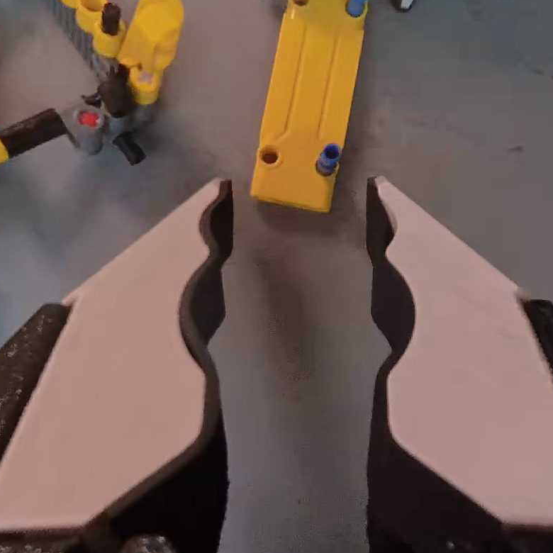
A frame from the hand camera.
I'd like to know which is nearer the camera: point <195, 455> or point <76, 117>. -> point <195, 455>
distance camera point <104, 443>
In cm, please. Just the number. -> 7.4
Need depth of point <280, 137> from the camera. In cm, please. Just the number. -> 15.8
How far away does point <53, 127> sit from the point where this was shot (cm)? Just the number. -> 15.1
